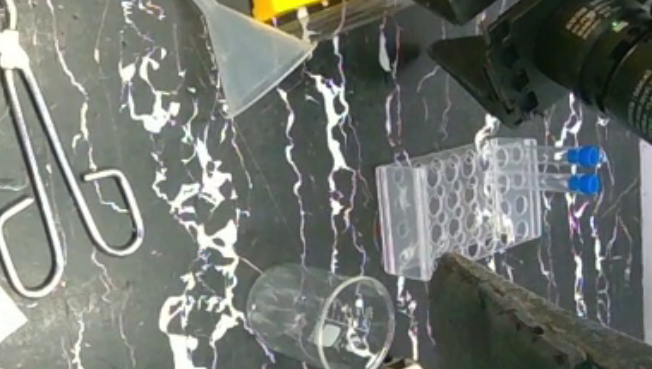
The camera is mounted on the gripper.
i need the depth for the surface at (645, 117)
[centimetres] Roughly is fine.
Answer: The depth is 38 centimetres.
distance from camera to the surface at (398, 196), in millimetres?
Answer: I'd say 504 millimetres.
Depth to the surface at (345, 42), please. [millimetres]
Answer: Approximately 487 millimetres.
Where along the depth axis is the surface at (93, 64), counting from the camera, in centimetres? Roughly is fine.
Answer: About 37 centimetres from the camera.
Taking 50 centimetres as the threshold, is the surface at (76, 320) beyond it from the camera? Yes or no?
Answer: no
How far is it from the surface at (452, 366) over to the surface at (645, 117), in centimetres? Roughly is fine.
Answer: Approximately 28 centimetres.
